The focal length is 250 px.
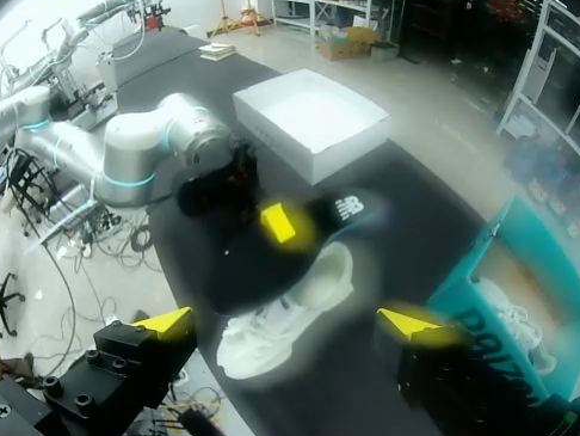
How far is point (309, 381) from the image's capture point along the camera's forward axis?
37.2 cm

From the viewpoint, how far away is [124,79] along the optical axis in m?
1.24

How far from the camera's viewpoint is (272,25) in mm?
3947

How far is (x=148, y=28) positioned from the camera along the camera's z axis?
2.48 metres

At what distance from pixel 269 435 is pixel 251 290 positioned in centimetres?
31.8

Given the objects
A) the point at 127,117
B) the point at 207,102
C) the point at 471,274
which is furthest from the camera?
the point at 207,102

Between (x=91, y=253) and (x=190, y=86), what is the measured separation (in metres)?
1.35

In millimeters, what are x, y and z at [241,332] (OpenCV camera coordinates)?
(-74, 174, 352)

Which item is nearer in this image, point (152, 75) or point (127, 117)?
point (127, 117)

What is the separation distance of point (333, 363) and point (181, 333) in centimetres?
38.1

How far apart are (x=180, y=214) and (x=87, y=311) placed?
1.33 m

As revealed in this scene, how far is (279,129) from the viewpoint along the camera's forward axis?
22.85 inches

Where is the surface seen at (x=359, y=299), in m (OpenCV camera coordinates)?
(0.133, 0.154, 0.450)

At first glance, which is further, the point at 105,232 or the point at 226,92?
the point at 105,232

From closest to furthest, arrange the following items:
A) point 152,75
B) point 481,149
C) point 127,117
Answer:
point 127,117 → point 152,75 → point 481,149

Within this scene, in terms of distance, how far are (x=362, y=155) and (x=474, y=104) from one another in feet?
9.37

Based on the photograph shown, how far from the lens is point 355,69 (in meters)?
2.56

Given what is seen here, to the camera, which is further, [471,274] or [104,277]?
[104,277]

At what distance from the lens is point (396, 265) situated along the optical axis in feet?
1.58

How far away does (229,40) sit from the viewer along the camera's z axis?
3575 mm

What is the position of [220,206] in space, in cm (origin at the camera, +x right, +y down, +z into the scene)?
(-9.6, -1.7, 33.7)

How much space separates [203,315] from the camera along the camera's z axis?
1.462 ft

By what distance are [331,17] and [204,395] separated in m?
4.75
